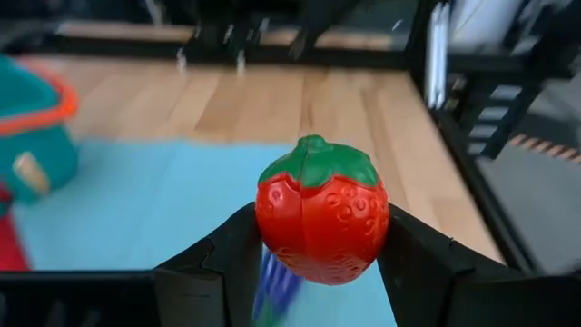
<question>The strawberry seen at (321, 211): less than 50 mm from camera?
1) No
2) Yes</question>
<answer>1</answer>
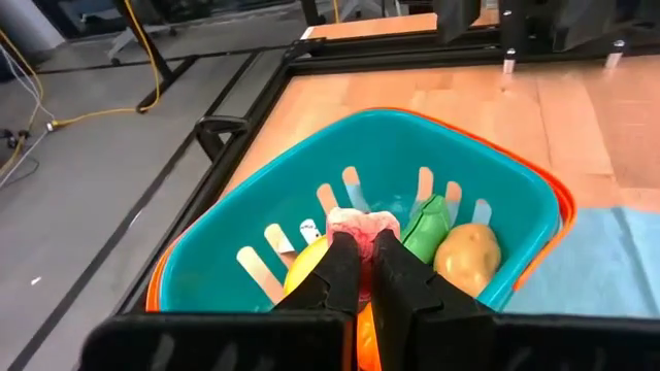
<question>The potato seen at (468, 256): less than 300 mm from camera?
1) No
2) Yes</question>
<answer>2</answer>
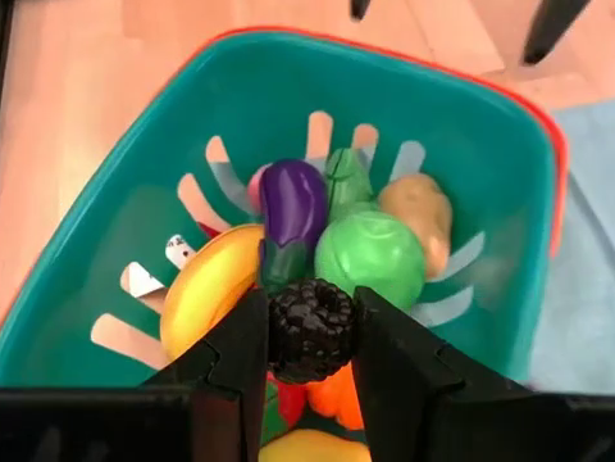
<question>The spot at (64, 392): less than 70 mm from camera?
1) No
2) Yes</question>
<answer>2</answer>
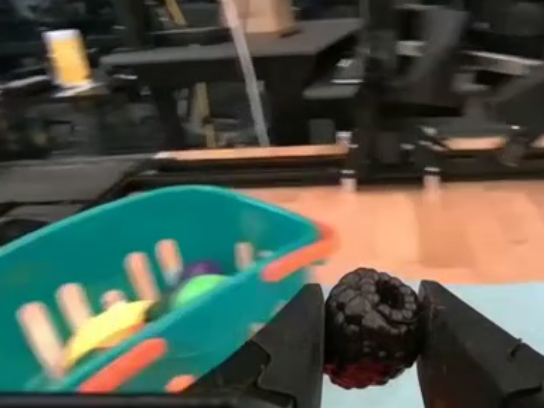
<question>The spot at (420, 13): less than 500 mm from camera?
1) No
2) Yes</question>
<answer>2</answer>
